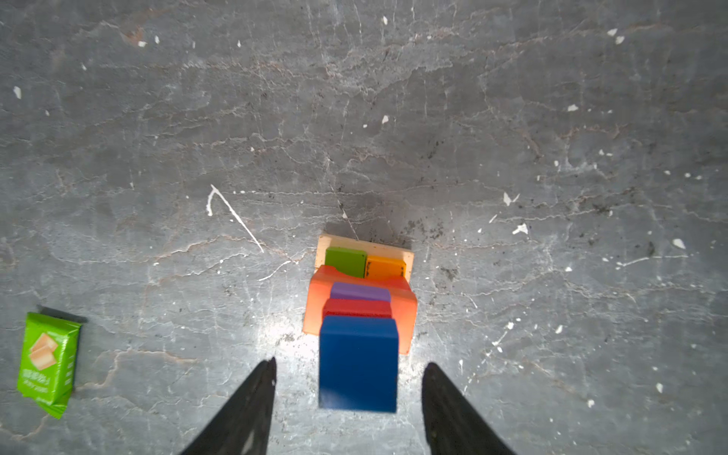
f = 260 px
Q1. how far is the blue cube @ (357, 386) off the gripper centerline, left or right? Answer in cm.
A1. 0.5 cm right

Q2. In the gripper's frame, what's the up/down move from the current aim to the blue cube @ (357, 386)? Answer in cm.
A2. 0.3 cm down

